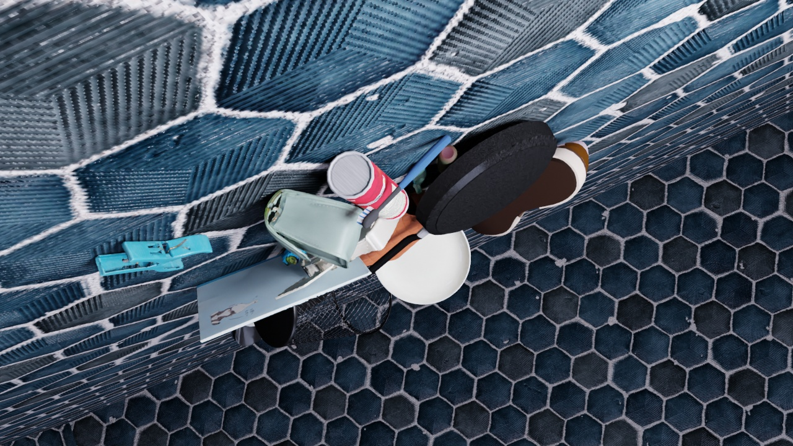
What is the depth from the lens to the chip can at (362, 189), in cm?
68.4
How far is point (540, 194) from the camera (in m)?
0.987
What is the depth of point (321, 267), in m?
0.778
